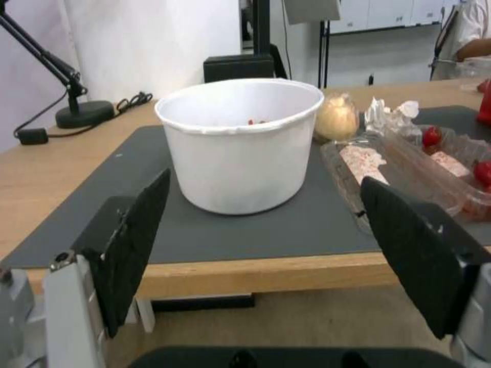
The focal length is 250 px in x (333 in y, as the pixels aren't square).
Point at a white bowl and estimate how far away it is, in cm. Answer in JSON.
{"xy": [238, 167], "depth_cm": 26.5}
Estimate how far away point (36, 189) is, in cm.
39.0
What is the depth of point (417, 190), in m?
0.313
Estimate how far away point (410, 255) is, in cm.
9.0
